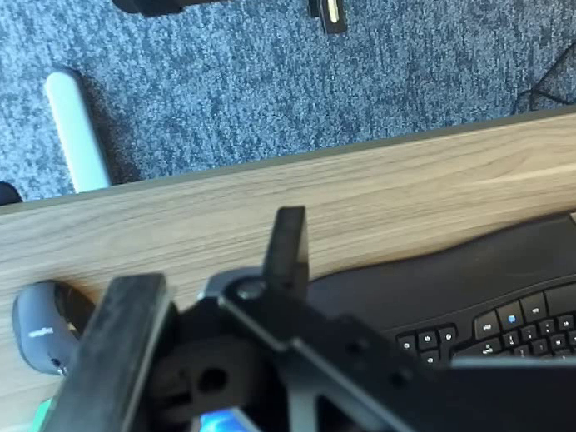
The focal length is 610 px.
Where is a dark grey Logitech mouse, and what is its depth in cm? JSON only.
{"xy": [53, 307], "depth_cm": 52.4}
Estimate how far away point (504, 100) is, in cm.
133.1
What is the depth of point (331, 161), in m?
0.542
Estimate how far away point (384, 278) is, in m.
0.574
